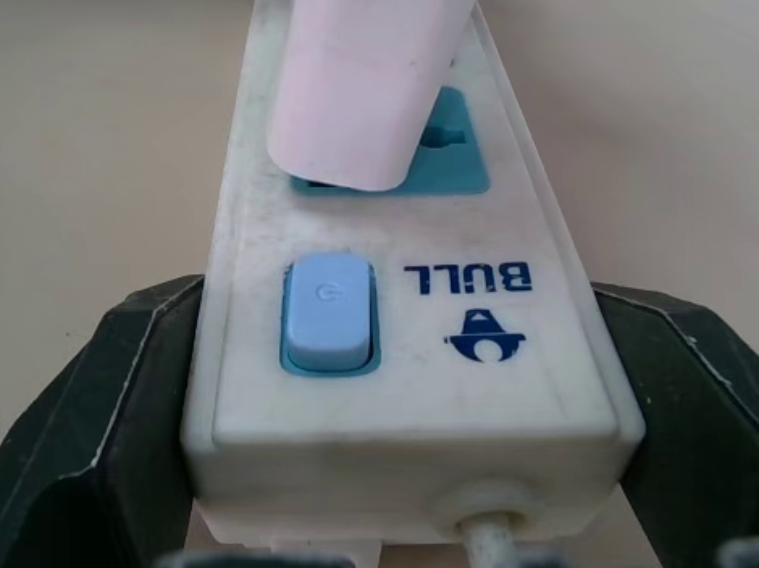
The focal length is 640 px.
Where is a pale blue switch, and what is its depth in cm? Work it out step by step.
Location: (323, 313)
Edge pixels: (283, 313), (375, 313)
Size in the image = 375 - 283 = 92 px
Actual size ~ 1.2 cm
Depth = focal length * actual size / size in the image = 640 * 1.2 / 92 = 8.3 cm
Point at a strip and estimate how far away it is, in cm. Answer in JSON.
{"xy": [399, 336], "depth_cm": 8.3}
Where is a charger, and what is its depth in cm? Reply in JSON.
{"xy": [383, 5], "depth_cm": 7.4}
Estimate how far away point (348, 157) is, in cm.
9.2
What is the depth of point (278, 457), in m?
0.074
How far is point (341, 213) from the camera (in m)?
0.098
